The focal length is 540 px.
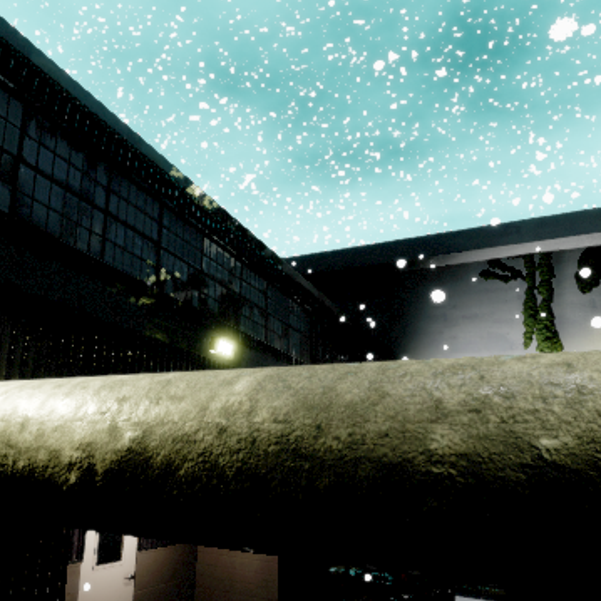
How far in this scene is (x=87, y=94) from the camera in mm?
6717

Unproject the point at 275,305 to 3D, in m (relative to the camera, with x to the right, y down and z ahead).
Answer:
(-0.63, 0.19, 12.18)

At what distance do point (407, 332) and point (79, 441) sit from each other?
53.5 feet

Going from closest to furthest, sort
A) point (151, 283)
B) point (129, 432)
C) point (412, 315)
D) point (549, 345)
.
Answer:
1. point (129, 432)
2. point (151, 283)
3. point (549, 345)
4. point (412, 315)

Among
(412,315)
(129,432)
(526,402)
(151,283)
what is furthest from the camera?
(412,315)

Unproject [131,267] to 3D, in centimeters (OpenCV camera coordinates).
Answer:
(-246, -45, 755)

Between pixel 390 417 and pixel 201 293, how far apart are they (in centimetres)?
724

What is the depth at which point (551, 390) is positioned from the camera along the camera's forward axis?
2.24 m

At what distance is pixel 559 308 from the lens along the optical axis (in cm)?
1712

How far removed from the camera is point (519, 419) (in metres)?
2.20

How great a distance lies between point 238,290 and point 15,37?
579 cm

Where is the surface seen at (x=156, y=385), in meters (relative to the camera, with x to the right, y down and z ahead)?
(-0.86, 0.52, 3.06)

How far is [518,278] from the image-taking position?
17.8 meters

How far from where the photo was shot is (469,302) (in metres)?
18.1

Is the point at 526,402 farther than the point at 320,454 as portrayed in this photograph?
No

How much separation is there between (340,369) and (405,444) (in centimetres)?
60

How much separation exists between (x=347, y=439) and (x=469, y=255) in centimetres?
1642

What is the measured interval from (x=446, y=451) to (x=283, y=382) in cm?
88

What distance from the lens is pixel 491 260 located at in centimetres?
1821

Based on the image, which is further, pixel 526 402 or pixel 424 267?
pixel 424 267

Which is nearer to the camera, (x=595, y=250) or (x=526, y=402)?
(x=526, y=402)

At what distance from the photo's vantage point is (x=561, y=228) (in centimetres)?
1684

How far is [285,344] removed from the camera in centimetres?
1249
